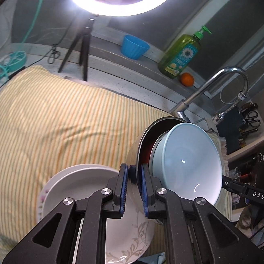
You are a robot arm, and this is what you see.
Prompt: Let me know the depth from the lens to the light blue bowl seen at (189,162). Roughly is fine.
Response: about 14 cm

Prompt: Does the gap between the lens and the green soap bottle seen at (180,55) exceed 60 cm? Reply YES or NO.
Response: NO

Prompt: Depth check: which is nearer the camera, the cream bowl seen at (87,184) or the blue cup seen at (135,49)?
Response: the cream bowl

